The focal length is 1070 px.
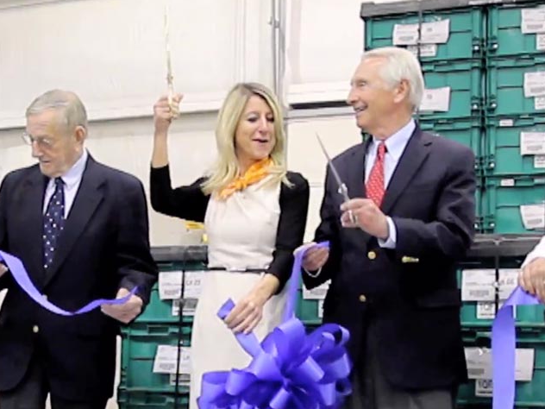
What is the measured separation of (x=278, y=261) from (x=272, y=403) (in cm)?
49

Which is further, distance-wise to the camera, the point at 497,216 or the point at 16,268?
the point at 497,216

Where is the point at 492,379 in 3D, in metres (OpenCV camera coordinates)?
(0.67, 0.53, 3.24)

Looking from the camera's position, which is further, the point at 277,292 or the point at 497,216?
the point at 497,216

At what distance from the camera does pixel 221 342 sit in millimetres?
3149

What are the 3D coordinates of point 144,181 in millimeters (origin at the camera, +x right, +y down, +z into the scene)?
(-752, -134, 6252)

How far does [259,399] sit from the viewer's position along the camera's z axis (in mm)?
2726

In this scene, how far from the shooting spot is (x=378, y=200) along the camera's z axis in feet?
9.79

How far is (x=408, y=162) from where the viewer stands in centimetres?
297

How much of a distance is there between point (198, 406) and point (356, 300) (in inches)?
20.7

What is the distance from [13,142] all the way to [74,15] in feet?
2.93

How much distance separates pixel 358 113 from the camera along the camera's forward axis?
3.06 m

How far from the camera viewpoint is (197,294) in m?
4.15

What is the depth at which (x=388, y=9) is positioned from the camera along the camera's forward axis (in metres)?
4.02

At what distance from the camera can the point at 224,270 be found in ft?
10.4

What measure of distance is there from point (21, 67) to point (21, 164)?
24.1 inches

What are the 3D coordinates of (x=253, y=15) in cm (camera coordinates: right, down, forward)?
(-11, -107, 603)

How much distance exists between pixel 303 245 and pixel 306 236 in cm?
237

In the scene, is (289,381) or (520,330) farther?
(520,330)

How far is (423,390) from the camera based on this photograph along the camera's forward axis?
2.81m

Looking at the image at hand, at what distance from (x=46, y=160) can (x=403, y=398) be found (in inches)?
51.0
